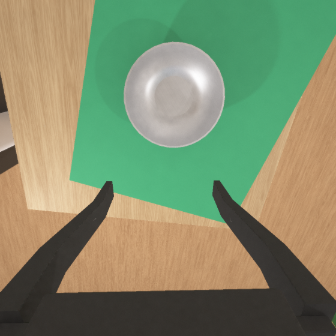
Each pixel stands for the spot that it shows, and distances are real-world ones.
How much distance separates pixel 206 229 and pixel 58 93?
1.42m

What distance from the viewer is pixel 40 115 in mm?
423

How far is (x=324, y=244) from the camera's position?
1.64 meters

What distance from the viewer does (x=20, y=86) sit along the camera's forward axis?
1.316 feet

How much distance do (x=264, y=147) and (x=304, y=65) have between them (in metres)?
0.16

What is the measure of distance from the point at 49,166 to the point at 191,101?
0.34 metres

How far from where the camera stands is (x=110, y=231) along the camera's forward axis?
162.5 cm

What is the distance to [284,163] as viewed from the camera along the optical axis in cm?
137.0

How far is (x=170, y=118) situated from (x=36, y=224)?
5.372 feet

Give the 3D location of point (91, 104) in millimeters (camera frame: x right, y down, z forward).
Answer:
(-148, -122, 413)

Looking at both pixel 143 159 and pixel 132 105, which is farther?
pixel 143 159

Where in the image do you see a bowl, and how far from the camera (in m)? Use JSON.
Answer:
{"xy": [174, 94], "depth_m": 0.399}

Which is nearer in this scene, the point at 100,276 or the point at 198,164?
the point at 198,164

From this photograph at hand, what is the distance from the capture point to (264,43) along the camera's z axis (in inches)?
14.39

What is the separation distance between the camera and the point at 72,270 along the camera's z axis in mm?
1807

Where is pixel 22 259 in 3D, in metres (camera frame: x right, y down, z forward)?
(-1.195, 0.760, 1.763)

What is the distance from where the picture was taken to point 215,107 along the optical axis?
37.7 cm

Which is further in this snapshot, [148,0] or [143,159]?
[143,159]
